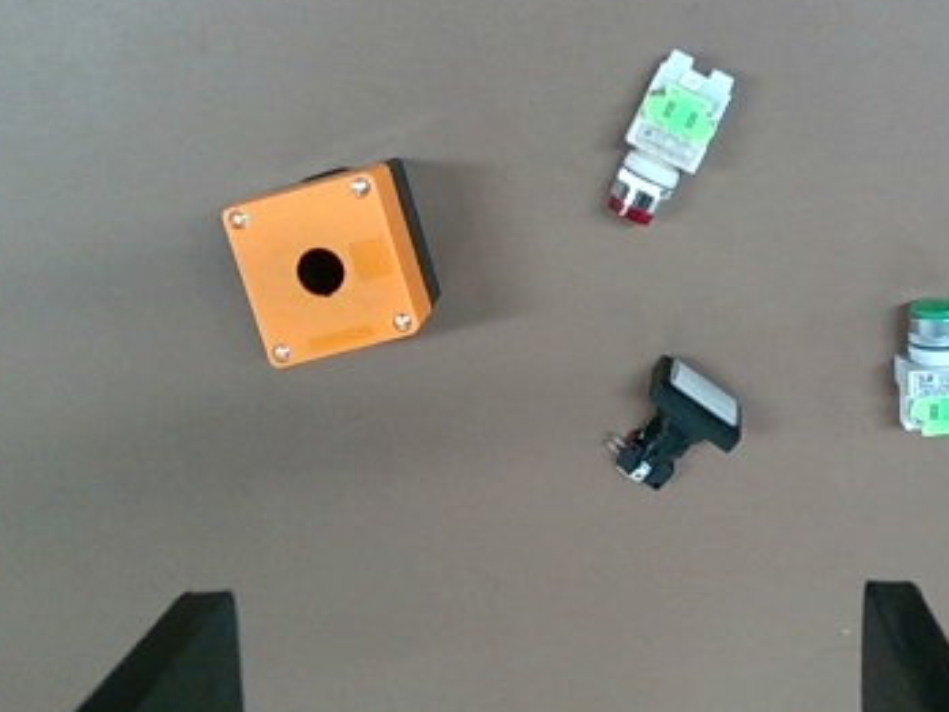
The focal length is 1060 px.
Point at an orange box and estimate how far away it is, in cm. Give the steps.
Position in the image: (334, 265)
Endpoints: (309, 182), (357, 347)
Apparent size = sqrt((357 - 309)**2 + (347 - 182)**2) = 172 px
Actual size ~ 7.8 cm
Depth = focal length * actual size / apparent size = 1060 * 7.8 / 172 = 48.1 cm
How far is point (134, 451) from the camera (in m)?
0.556
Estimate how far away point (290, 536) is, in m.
0.565
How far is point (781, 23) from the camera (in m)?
0.520
